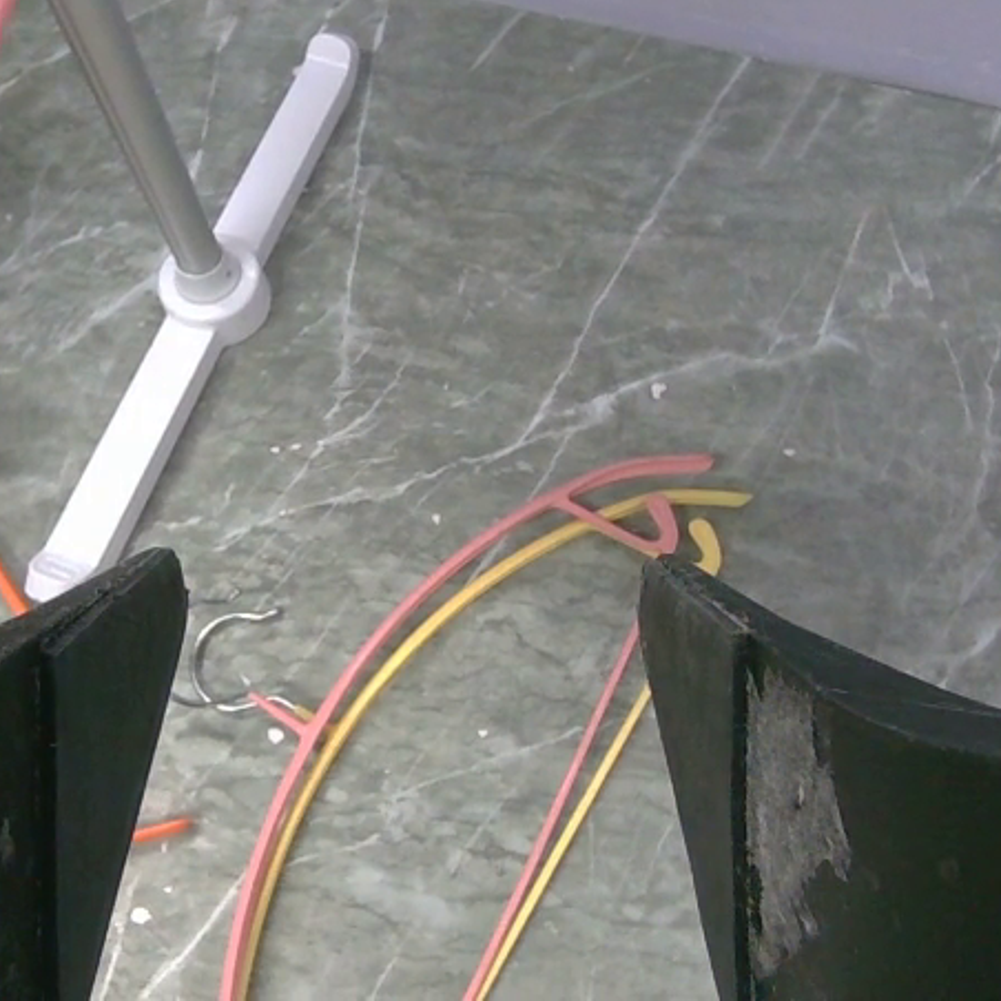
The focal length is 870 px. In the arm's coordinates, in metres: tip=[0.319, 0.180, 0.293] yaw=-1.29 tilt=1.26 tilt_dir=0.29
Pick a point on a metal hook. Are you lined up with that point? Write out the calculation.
Metal hook: at (233, 703)
Spot straight below the gripper: (448, 721)
Error right in the image: about -0.103 m
Error up in the image: about 0.008 m
Image right, in the arm's axes = (cos(yaw), sin(yaw)) = (cos(-1.29), sin(-1.29)) = (0.277, -0.961)
Image up, in the arm's axes = (-sin(yaw), cos(yaw)) = (0.961, 0.277)
Move = error right * image right + error up * image up = -0.103 * (0.277, -0.961) + 0.008 * (0.961, 0.277) = (-0.021, 0.101) m
New position = tip + move = (0.319, 0.180) + (-0.021, 0.101) = (0.298, 0.281) m
Distance to move = sqrt((-0.021)^2 + 0.101^2) = 0.103 m
Lined up (within 0.02 m)? 0.103 >= 0.02, so no
